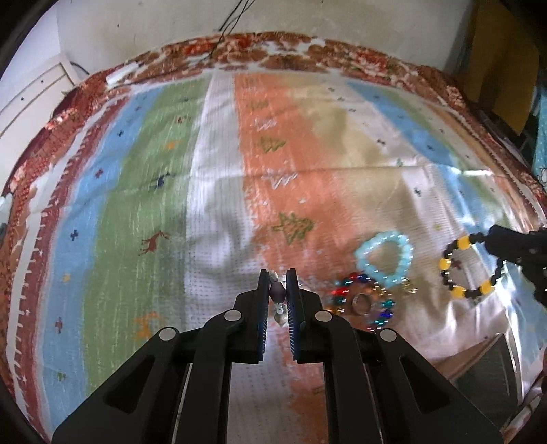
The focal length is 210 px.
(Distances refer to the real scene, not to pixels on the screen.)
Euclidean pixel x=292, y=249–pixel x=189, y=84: 48.8 centimeters.
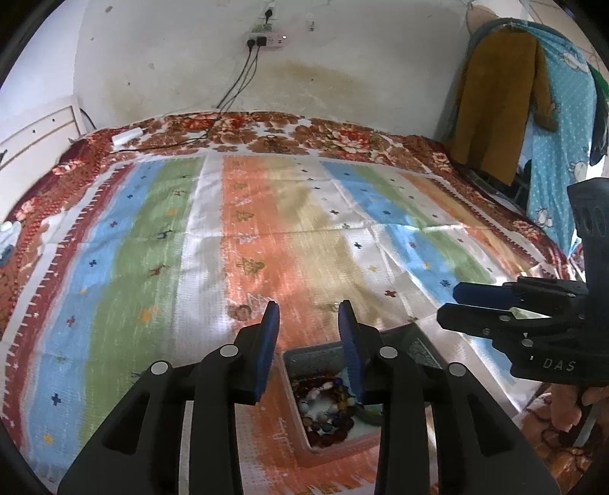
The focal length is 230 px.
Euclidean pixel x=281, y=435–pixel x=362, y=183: 65.6 centimeters.
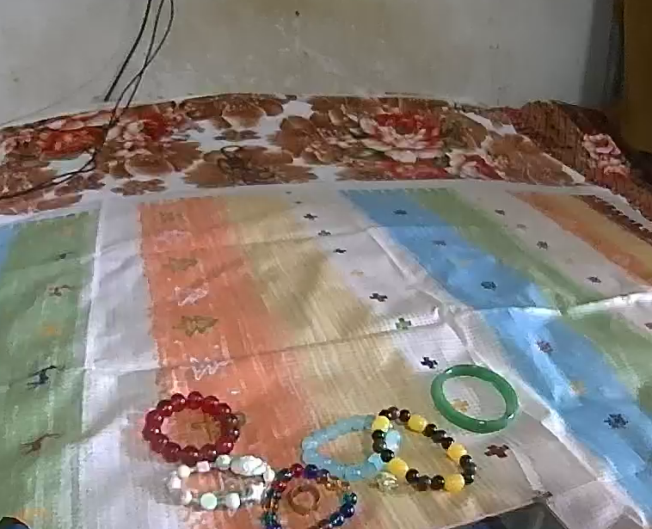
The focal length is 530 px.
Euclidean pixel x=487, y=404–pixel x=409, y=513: 14.3 centimeters.
